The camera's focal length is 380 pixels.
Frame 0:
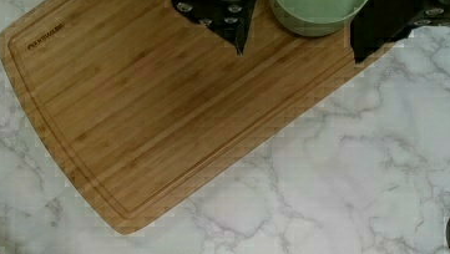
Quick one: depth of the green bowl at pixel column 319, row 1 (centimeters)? 45
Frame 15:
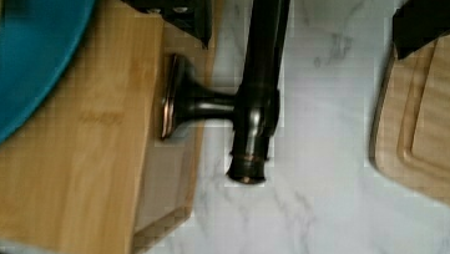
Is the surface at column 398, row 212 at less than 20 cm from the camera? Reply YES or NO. NO
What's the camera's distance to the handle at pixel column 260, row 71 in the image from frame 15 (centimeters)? 22
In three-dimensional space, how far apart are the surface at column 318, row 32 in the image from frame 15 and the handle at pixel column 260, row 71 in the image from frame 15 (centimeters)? 11
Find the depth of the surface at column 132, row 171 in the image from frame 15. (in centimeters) 19
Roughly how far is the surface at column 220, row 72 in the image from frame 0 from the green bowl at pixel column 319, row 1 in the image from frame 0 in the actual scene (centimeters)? 14
